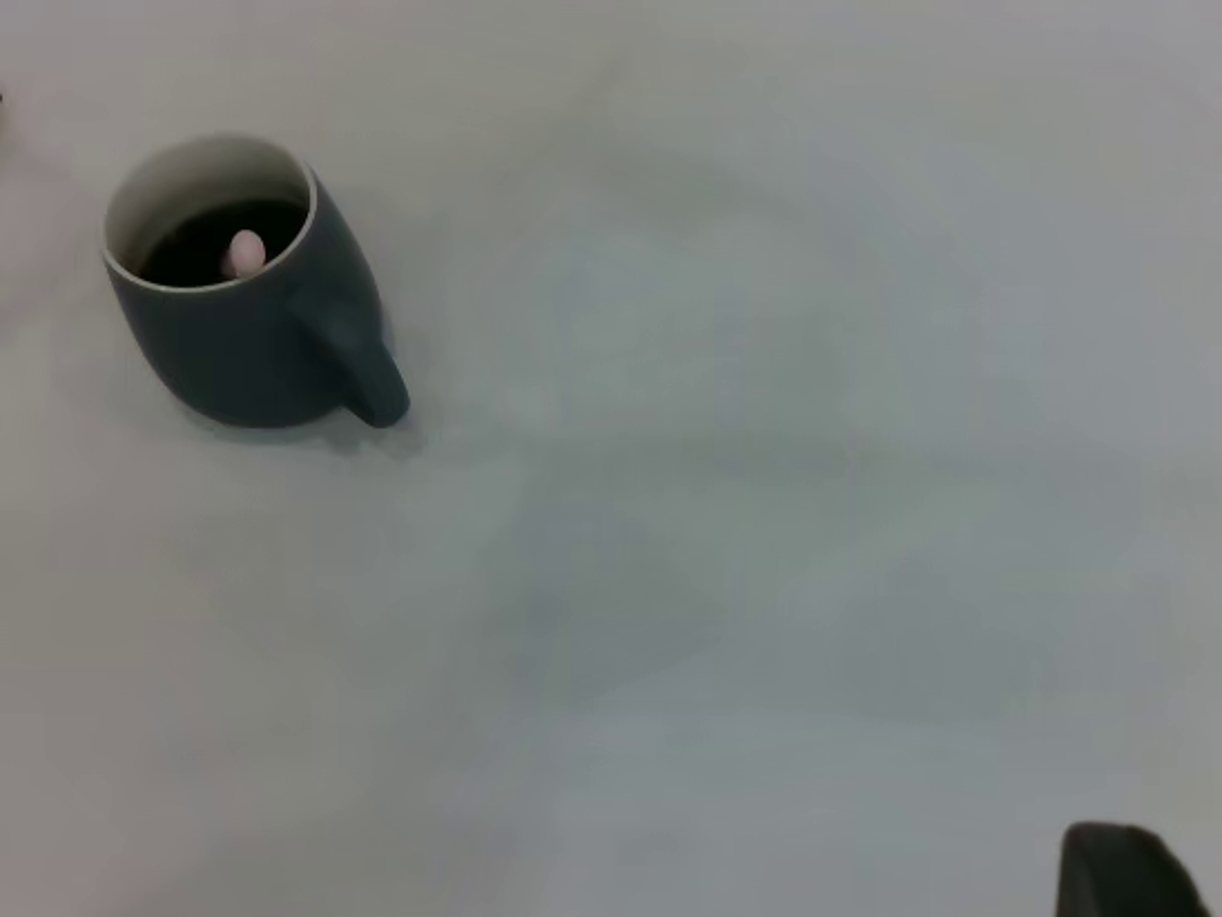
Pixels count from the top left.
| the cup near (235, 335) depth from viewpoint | 528 mm. |
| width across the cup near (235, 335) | 94 mm. |
